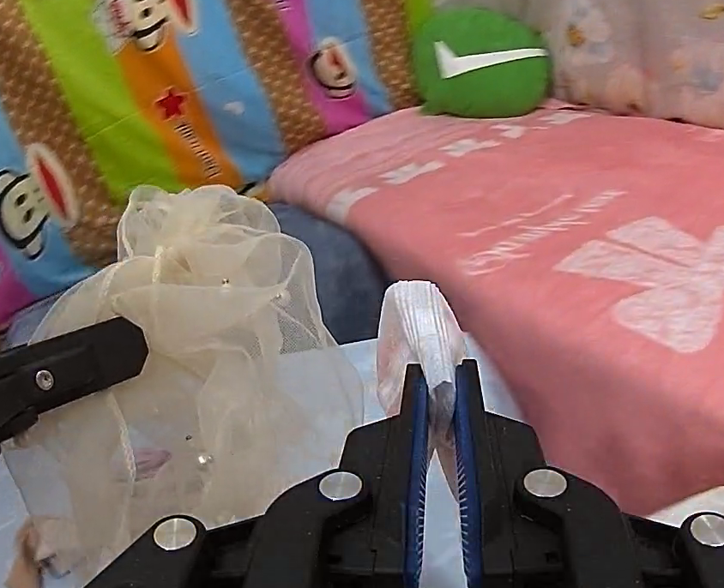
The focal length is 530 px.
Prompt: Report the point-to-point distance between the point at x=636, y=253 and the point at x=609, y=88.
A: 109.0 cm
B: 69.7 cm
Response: B

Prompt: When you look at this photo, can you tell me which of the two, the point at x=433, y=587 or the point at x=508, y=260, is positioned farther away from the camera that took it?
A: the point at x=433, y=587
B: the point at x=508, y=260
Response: B

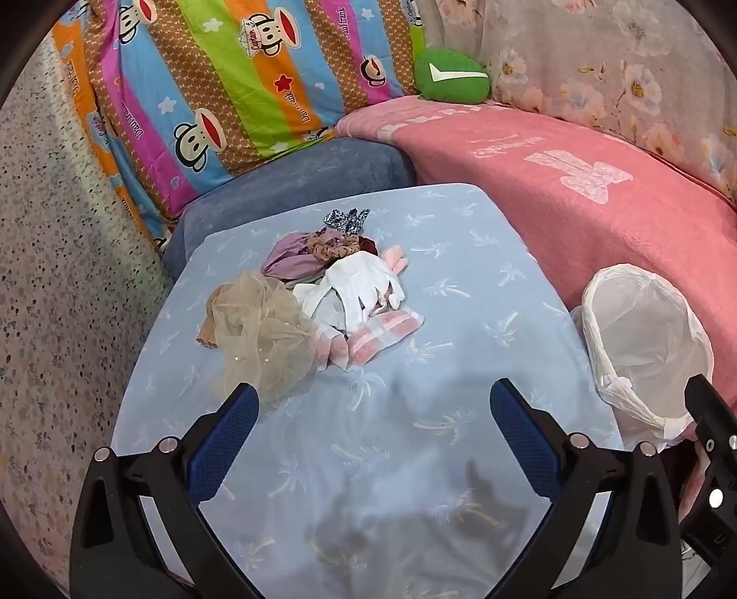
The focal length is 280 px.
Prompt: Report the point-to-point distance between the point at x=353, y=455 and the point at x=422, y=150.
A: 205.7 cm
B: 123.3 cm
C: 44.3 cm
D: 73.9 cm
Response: D

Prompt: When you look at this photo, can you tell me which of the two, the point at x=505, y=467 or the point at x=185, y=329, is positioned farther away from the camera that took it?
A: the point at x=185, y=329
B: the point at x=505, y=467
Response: A

